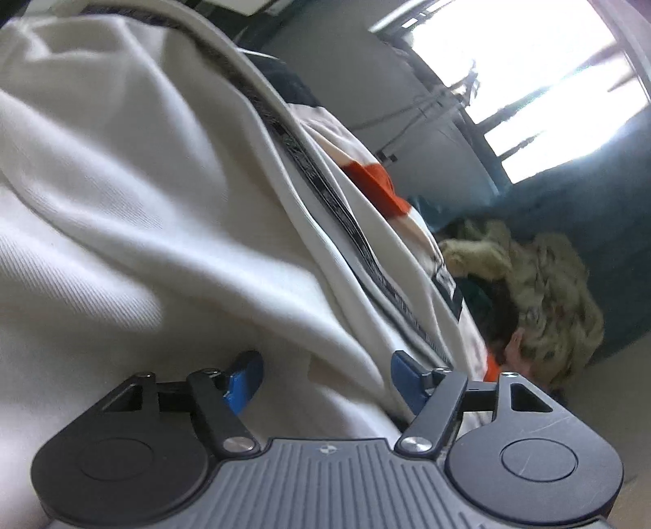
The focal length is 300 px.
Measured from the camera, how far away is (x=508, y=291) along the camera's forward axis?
1.29 meters

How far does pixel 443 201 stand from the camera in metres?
1.57

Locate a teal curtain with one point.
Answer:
(590,196)

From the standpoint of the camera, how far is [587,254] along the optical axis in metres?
1.36

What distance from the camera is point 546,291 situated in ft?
4.27

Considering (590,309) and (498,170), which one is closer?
(590,309)

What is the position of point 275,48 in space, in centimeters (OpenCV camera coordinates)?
(-33.0, -138.7, 136.0)

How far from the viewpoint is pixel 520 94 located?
127.5cm

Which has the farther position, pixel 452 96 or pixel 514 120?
pixel 514 120

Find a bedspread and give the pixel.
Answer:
[375, 183]

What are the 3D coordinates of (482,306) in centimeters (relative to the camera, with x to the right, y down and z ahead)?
(67.9, 9.9, 124.5)

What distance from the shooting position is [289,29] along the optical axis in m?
1.29

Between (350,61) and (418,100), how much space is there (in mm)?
448

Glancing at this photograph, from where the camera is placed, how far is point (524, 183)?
1317 millimetres

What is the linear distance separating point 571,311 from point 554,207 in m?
0.58

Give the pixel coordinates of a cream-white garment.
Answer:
(123, 211)

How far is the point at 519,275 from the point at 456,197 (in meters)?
0.56

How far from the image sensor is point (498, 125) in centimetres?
141.6

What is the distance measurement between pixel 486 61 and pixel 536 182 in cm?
78.6
